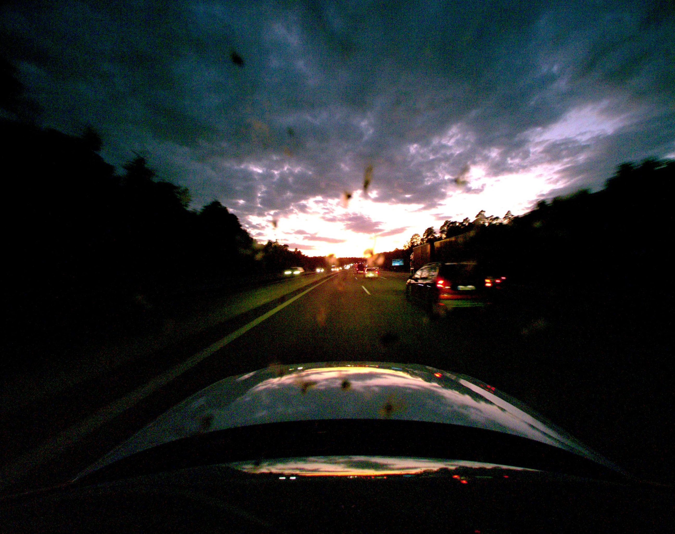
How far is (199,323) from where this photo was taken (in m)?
6.21

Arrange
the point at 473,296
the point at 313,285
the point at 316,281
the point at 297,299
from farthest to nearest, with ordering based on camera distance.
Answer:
1. the point at 316,281
2. the point at 313,285
3. the point at 297,299
4. the point at 473,296

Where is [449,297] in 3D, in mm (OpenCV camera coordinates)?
(2802, 831, 6625)

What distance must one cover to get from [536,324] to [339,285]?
679 inches

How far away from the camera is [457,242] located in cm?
2009

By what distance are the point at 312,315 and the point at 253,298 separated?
10.4 feet

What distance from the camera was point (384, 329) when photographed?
625 cm

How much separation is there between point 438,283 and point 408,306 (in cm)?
253

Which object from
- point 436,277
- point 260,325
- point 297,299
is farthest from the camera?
point 297,299

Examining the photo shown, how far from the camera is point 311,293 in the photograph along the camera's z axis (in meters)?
15.3

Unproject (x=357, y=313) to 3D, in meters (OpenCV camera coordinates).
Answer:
(0.52, 1.59, 8.44)

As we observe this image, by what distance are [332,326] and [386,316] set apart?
1967 millimetres

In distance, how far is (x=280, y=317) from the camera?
792 cm

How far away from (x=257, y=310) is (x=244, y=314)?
77cm

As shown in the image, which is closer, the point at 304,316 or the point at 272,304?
the point at 304,316

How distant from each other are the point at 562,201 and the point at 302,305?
2239 inches

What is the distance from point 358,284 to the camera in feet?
74.5

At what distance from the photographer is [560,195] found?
2037 inches

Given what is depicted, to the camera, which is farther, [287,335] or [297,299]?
[297,299]

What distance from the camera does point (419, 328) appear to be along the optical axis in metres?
6.30

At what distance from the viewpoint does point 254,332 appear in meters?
6.15

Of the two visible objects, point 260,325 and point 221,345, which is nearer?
point 221,345

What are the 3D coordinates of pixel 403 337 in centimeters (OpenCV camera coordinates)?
(134, 155, 554)
